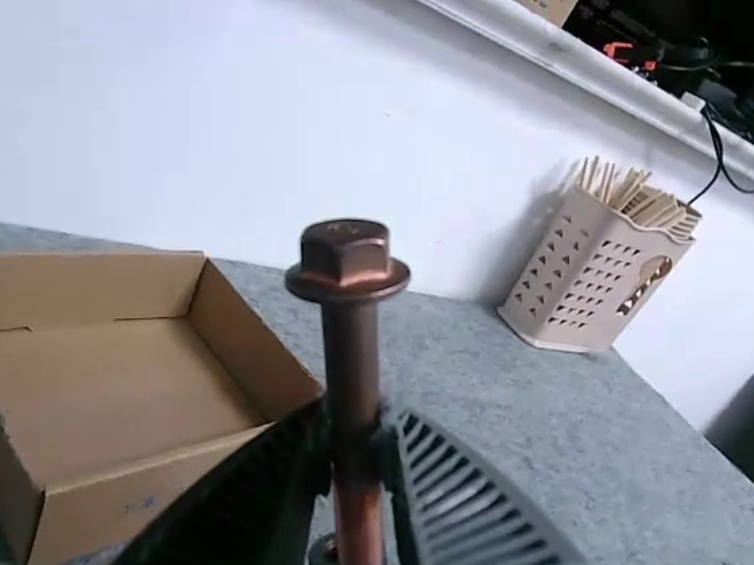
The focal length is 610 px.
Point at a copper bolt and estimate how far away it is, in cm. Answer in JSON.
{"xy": [345, 270], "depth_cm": 10.7}
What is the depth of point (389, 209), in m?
0.564
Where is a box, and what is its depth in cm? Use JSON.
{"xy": [124, 370], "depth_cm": 35.8}
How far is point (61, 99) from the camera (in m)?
0.394
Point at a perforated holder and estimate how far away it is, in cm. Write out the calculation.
Location: (598, 266)
Edges: (552, 349), (628, 220)
Size in the image = √((628 − 552)² + (349 − 220)²) = 150 px
True size ≈ 16.2 cm
Distance = focal length × true size / size in the image = 610 × 16.2 / 150 = 65.9 cm
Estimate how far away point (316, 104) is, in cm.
47.4
